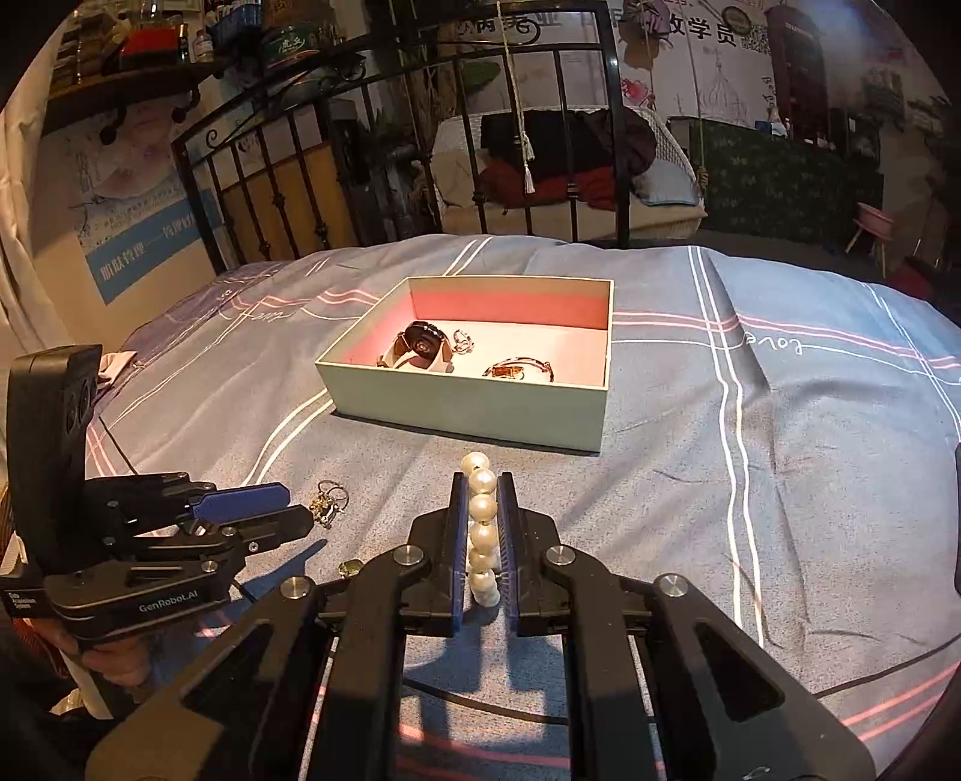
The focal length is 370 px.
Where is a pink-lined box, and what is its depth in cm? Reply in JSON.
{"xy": [555, 321], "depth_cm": 32.7}
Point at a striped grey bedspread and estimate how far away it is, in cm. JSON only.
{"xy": [782, 429], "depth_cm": 18.4}
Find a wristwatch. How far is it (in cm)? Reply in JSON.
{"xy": [421, 337], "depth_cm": 29.2}
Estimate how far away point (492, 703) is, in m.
0.10
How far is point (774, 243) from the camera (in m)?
1.63
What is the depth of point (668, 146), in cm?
124.9
